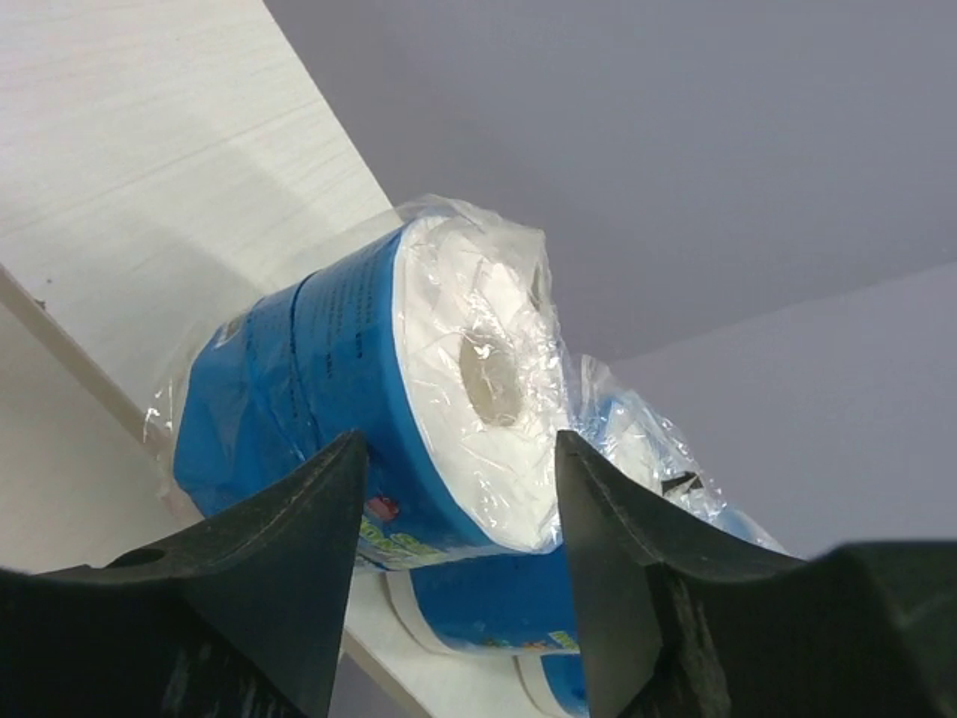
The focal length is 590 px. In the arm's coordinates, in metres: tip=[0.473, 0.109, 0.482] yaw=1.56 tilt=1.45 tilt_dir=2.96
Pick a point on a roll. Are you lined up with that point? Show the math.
Roll: at (420, 343)
Going straight down, the gripper lands at: (436, 446)
Error right in the image ≈ -0.009 m
Error up in the image ≈ 0.027 m
Image right, in the arm's axes = (cos(yaw), sin(yaw)) = (cos(1.56), sin(1.56)) = (0.011, 1.000)
Image up, in the arm's axes = (-sin(yaw), cos(yaw)) = (-1.000, 0.011)
Move = error right × image right + error up × image up = -0.009 × (0.011, 1.000) + 0.027 × (-1.000, 0.011) = (-0.027, -0.009) m
New position = tip + move = (0.473, 0.109) + (-0.027, -0.009) = (0.446, 0.100) m
Distance to move = √((-0.027)² + (-0.009)²) = 0.028 m
Lined up (within 0.02 m)? 0.028 ≥ 0.02, so no
